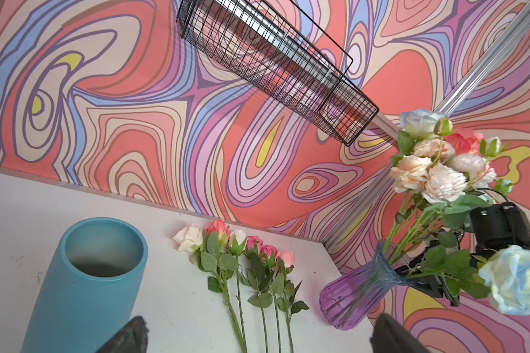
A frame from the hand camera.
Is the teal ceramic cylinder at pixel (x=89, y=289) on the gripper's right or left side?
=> The teal ceramic cylinder at pixel (x=89, y=289)? left.
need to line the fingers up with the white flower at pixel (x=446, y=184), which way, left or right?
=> right
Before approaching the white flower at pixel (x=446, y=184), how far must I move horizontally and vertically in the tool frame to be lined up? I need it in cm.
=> Move the gripper 32 cm right and 8 cm down.
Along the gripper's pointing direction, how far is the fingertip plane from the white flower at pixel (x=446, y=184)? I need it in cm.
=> About 30 cm, forward only.
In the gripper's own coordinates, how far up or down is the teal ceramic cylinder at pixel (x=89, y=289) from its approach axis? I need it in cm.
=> It's 7 cm down.
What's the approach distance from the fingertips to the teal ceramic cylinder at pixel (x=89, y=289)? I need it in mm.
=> Roughly 83 mm ahead of the tips.
